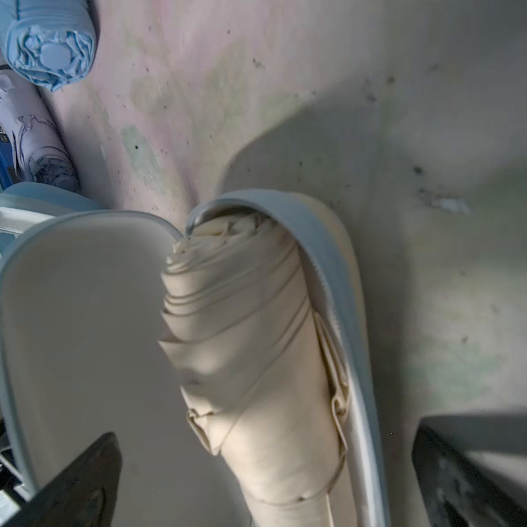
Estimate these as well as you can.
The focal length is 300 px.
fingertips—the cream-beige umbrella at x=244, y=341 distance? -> roughly 3.6 centimeters
